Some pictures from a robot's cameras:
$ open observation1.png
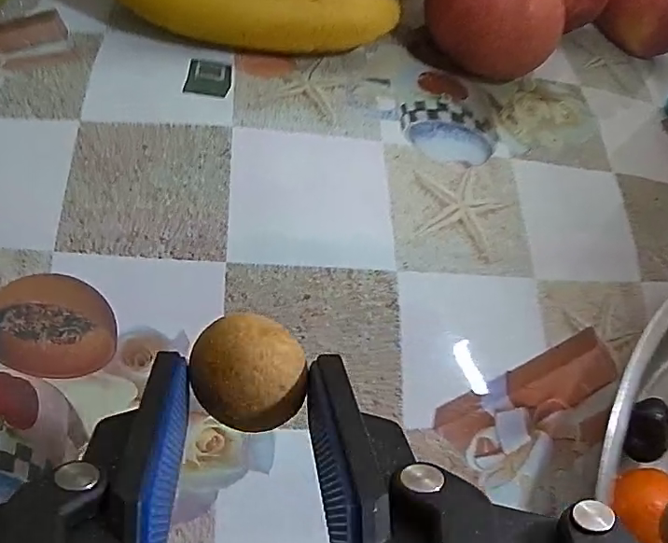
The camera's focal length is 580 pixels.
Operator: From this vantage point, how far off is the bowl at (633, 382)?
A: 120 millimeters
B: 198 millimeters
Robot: B
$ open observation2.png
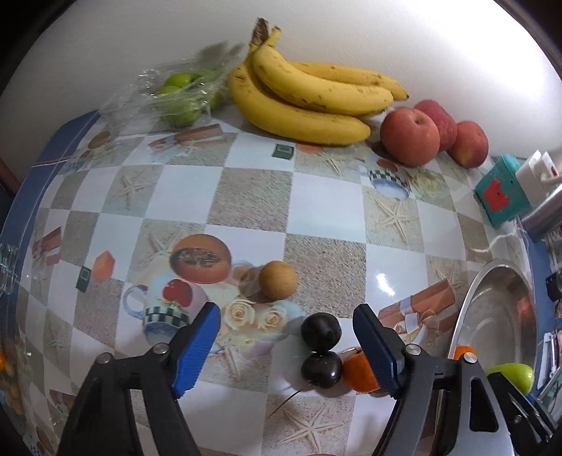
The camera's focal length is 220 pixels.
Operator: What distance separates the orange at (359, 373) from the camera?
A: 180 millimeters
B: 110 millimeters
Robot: B
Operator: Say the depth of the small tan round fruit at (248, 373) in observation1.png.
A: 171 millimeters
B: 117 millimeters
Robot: B
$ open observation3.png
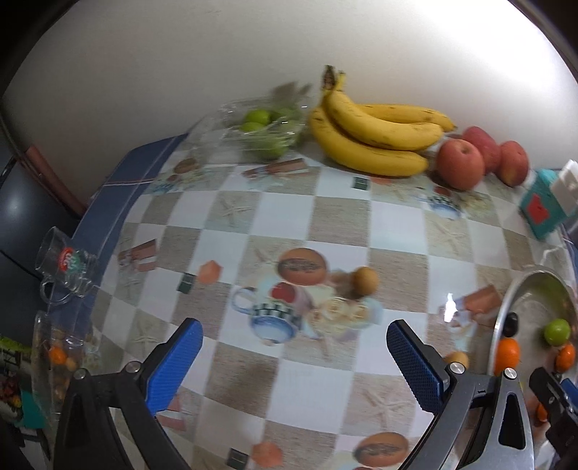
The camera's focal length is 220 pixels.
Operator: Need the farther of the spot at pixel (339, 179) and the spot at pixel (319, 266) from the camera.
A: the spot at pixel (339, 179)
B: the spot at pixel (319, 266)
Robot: A
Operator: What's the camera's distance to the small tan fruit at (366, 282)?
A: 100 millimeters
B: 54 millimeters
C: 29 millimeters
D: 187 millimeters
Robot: D
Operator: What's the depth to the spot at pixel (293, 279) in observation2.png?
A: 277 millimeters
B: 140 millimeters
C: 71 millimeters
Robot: B
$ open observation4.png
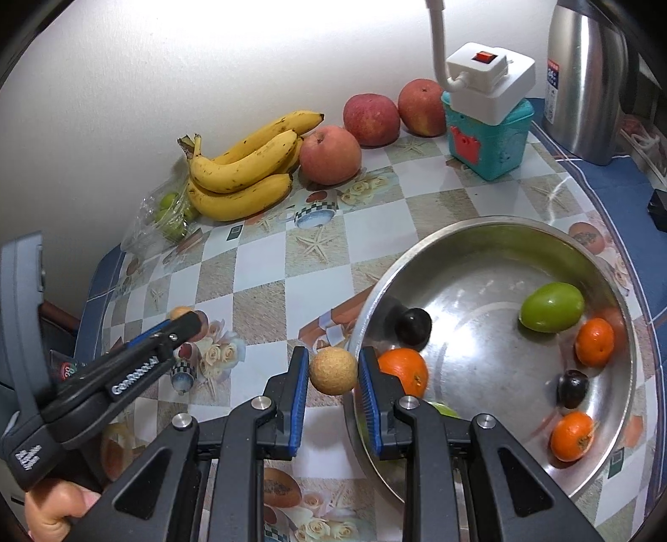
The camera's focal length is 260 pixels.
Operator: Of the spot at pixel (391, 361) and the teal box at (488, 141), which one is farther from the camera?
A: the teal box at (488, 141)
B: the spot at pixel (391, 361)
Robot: A
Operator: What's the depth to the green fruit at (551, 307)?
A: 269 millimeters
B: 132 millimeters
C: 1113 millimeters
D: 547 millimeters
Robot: B
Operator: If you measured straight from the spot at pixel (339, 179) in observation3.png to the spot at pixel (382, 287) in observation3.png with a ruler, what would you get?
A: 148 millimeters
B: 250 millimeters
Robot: A
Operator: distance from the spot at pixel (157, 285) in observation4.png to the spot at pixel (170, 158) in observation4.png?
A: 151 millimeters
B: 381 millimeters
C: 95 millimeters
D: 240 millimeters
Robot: D
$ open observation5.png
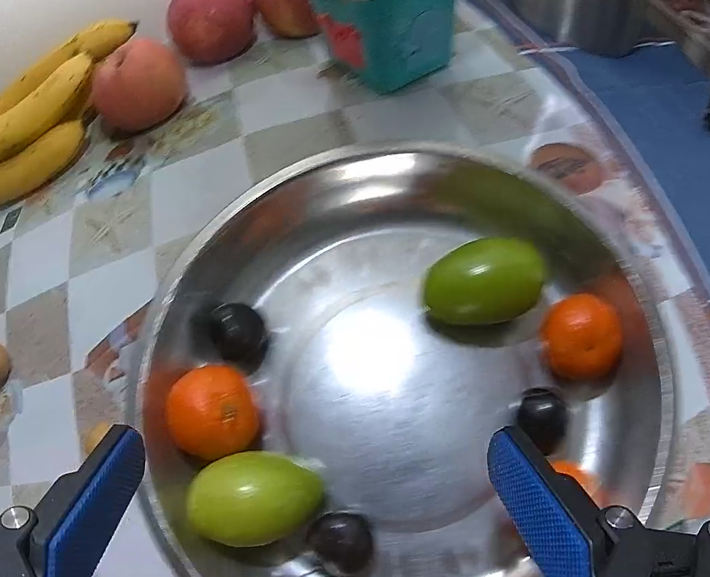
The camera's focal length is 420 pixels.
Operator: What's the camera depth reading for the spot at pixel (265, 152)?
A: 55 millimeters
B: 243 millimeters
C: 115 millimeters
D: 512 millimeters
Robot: B
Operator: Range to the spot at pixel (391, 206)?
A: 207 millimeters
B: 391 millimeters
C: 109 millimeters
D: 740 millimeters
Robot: A
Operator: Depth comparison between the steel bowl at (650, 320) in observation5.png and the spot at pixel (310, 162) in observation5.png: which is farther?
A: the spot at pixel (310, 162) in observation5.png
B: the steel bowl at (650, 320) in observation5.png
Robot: A
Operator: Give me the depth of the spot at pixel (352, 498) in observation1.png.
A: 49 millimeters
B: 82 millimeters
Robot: B
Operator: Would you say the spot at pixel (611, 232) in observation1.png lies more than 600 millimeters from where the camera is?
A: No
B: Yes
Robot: A
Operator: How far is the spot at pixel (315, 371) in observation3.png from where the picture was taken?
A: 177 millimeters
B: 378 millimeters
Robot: A
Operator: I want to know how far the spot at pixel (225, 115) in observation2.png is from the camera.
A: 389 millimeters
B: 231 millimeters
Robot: B
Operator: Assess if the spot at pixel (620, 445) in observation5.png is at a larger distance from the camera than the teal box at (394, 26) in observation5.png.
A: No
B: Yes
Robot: A
